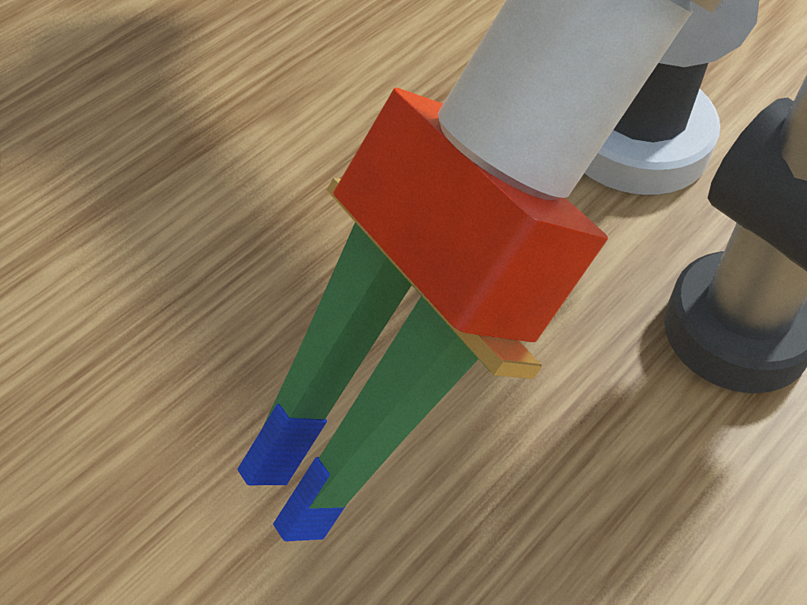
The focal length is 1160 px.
Is point (409, 302) or point (347, 272) the nearer one?
(A) point (347, 272)
(B) point (409, 302)
A
If you measured straight from point (630, 261) to point (409, 302) with a ruler, what would you get?
(A) 27.9 cm
(B) 16.9 cm
(C) 10.3 cm
B
Could you estimate how far point (705, 101) is from the camera?
(A) 91.6 cm
(B) 26.3 cm
(C) 49.0 cm
(D) 14.1 cm
A
Is point (169, 577) at less than 30 cm from the camera?
(A) Yes
(B) No
B
Depth-wise, point (459, 250) or point (630, 261): which comes first?
(A) point (630, 261)
(B) point (459, 250)
B
